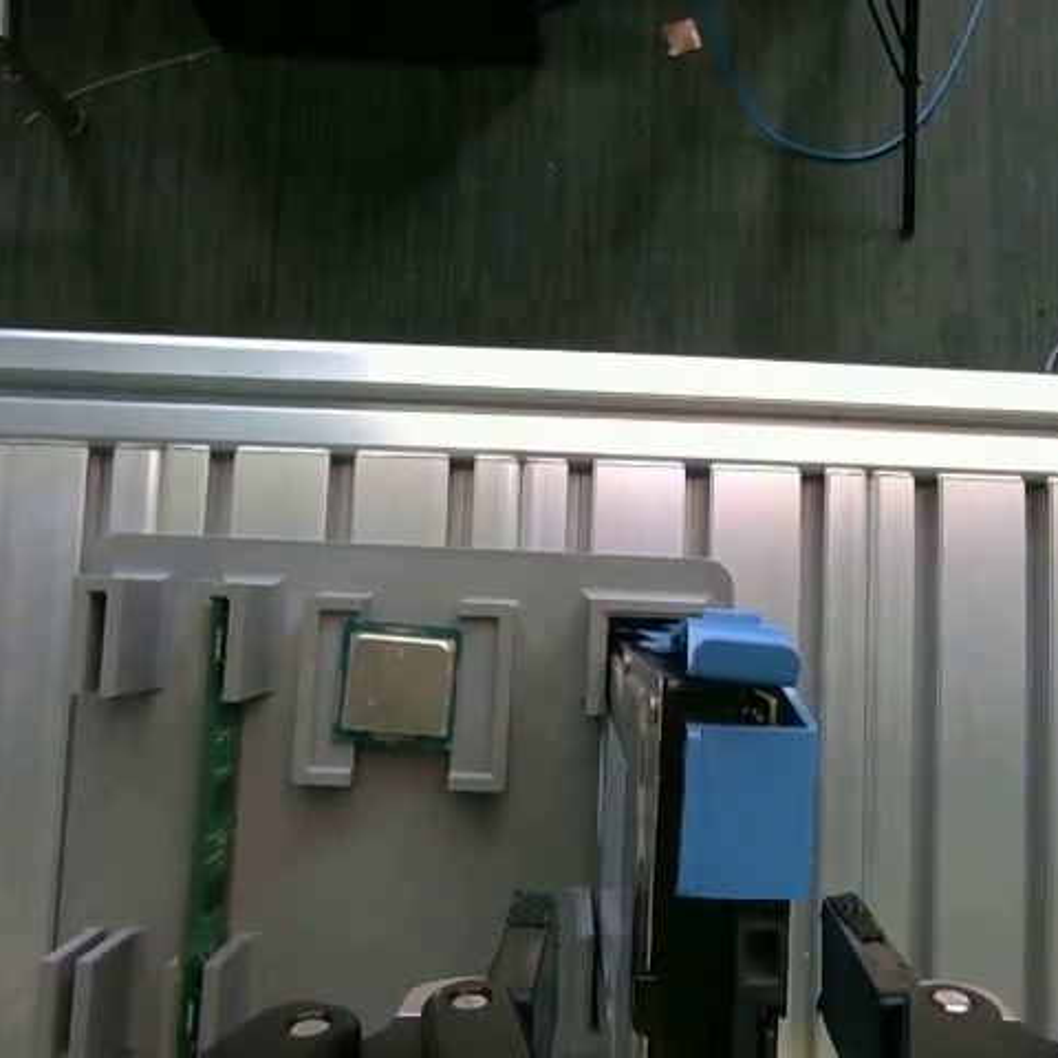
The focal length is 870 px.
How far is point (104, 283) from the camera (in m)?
1.084
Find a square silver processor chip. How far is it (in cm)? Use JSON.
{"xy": [400, 684], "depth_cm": 26.3}
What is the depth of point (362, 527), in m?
0.285
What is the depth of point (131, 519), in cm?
28.0
